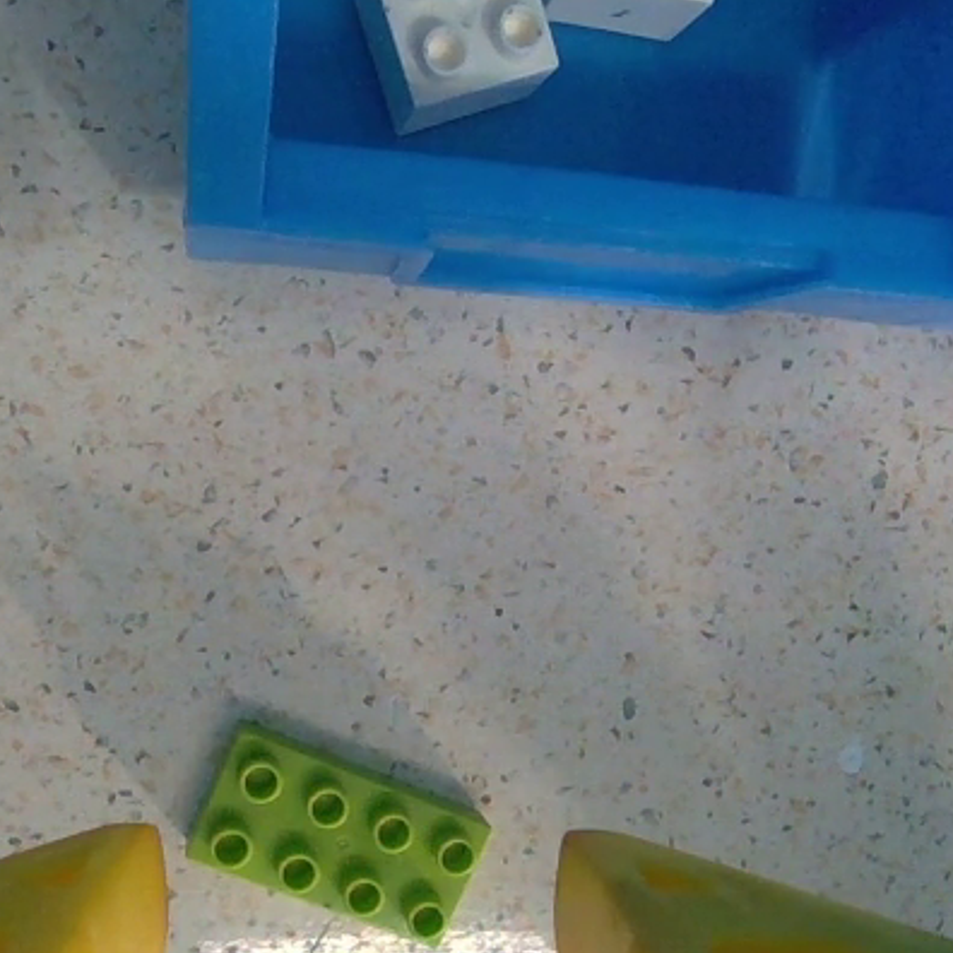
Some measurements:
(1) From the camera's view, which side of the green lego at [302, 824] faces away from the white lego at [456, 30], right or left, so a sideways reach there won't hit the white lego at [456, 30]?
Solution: Left.
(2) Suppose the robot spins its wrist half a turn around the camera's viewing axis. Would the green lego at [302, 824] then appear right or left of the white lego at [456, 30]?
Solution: Right.
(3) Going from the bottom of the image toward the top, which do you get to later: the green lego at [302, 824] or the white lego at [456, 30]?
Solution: The white lego.
